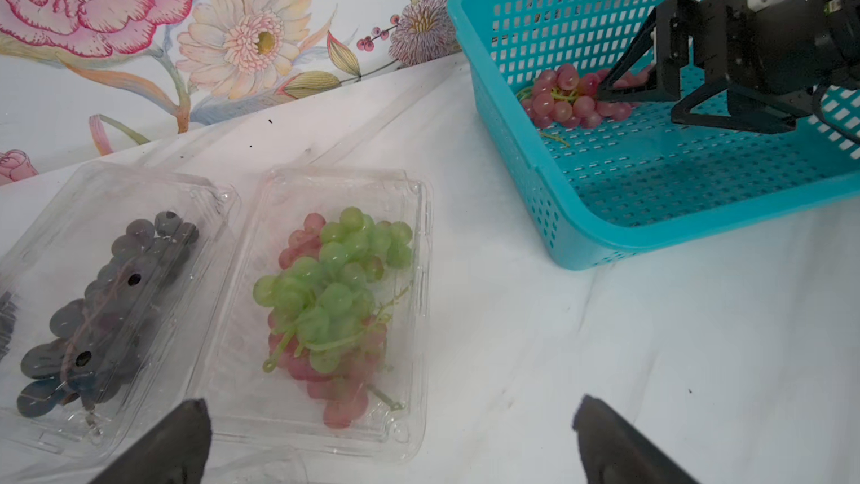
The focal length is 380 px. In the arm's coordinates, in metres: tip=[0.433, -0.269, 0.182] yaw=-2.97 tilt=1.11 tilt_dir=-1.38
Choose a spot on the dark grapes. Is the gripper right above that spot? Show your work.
Dark grapes: pixel (115, 301)
Going straight down, the gripper lands at: (402, 474)
Gap right in the image ~ -0.187 m
Gap up in the image ~ 0.087 m
Image right, in the arm's axes = (cos(yaw), sin(yaw)) = (cos(-2.97), sin(-2.97)) = (-0.985, -0.171)
Image up, in the arm's axes = (-sin(yaw), cos(yaw)) = (0.171, -0.985)
Move = gap right * image right + gap up * image up = -0.187 * (-0.985, -0.171) + 0.087 * (0.171, -0.985) = (0.199, -0.054) m
New position = tip + move = (0.433, -0.269) + (0.199, -0.054) = (0.632, -0.323) m
Distance to move = sqrt(0.199**2 + (-0.054)**2) = 0.206 m
Lined up (within 0.02 m)? 0.206 >= 0.02, so no
